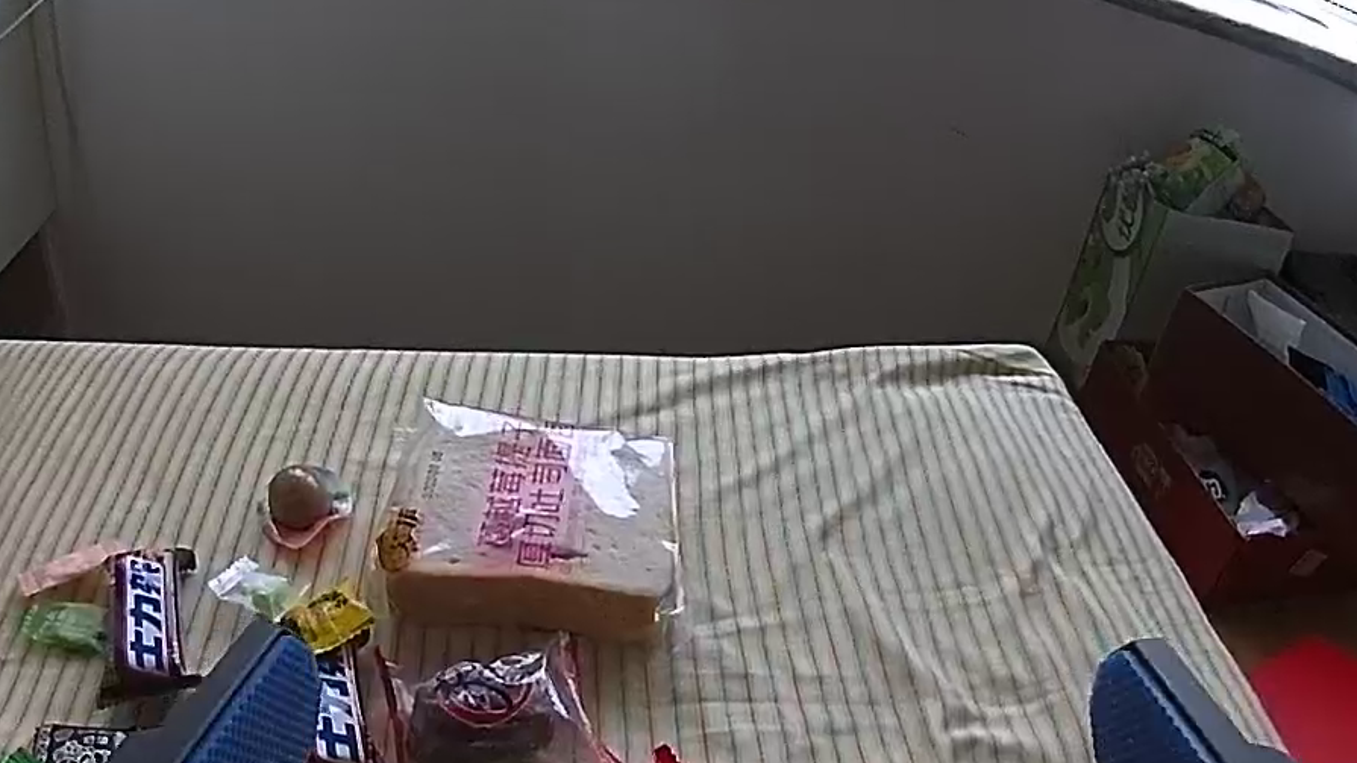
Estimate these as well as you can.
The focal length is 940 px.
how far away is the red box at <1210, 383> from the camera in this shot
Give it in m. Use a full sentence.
From where the picture was taken, the red box at <1210, 383> is about 0.774 m away.
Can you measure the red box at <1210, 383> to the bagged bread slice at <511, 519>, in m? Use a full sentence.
distance from the red box at <1210, 383> to the bagged bread slice at <511, 519> is roughly 0.702 m
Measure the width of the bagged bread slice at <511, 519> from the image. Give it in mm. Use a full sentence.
Width-wise, the bagged bread slice at <511, 519> comes in at 105 mm.
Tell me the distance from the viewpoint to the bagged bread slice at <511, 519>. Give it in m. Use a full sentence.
The bagged bread slice at <511, 519> sits 0.330 m from the camera.
